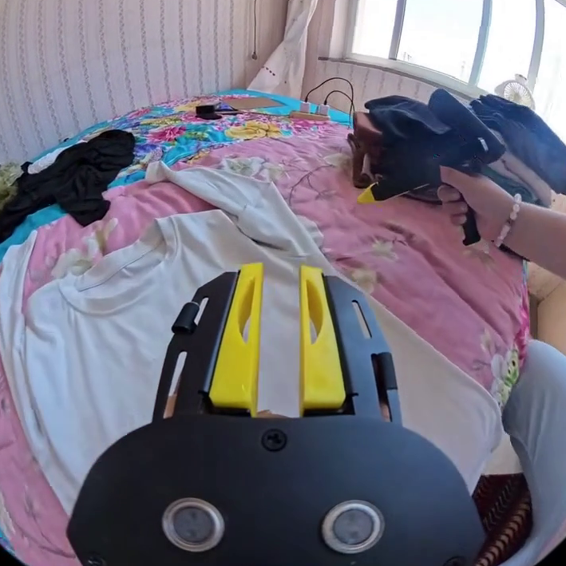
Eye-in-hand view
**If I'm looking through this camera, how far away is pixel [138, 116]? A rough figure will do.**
Approx. 1038 mm.

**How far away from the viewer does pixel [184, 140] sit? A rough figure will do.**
Approx. 730 mm.

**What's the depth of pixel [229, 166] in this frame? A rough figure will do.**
Approx. 557 mm.

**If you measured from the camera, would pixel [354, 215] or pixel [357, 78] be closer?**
Pixel [354, 215].

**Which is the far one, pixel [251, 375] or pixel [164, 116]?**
Pixel [164, 116].

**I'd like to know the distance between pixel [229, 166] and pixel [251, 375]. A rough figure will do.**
Approx. 614 mm.

